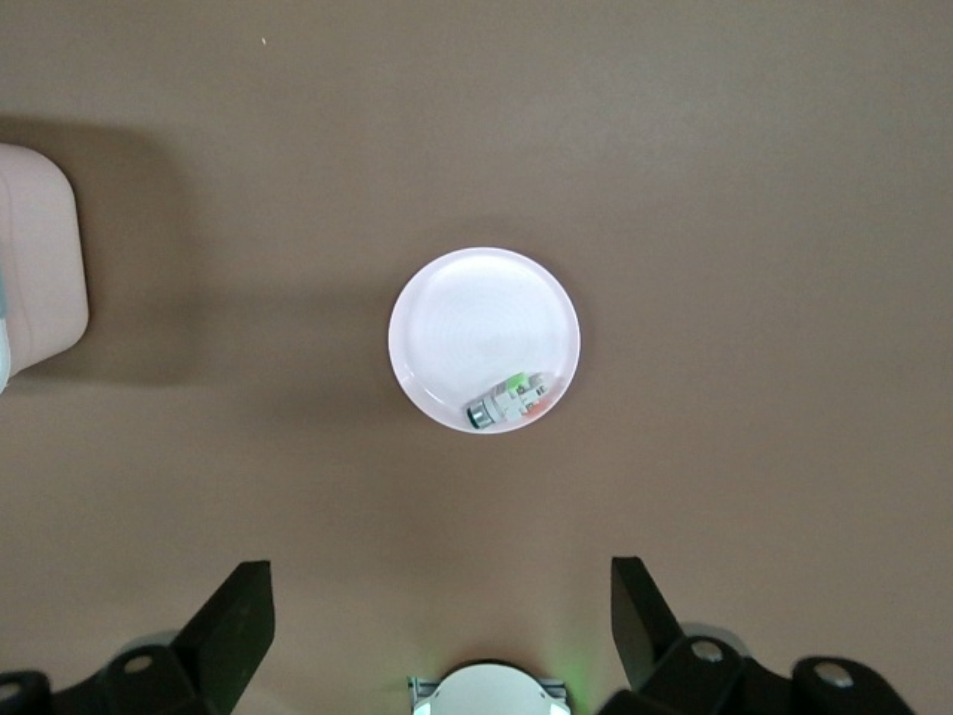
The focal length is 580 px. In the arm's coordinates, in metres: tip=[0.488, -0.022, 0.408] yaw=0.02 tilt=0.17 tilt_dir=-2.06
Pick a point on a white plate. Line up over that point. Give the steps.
White plate: pixel (484, 316)
Going straight down, the gripper lands at: (499, 309)
Error right in the image ≈ -0.014 m
Error up in the image ≈ -0.007 m
Image right, in the arm's axes = (cos(yaw), sin(yaw)) = (cos(0.02), sin(0.02)) = (1.000, 0.020)
Image up, in the arm's axes = (-sin(yaw), cos(yaw)) = (-0.020, 1.000)
Move = error right × image right + error up × image up = -0.014 × (1.000, 0.020) + (-0.007) × (-0.020, 1.000) = (-0.014, -0.007) m
Goal = tip + move = (0.488, -0.022) + (-0.014, -0.007) = (0.474, -0.029) m
Length of the move = √((-0.014)² + (-0.007)²) = 0.016 m
Already lined up (within 0.02 m)? 0.016 < 0.02, so yes
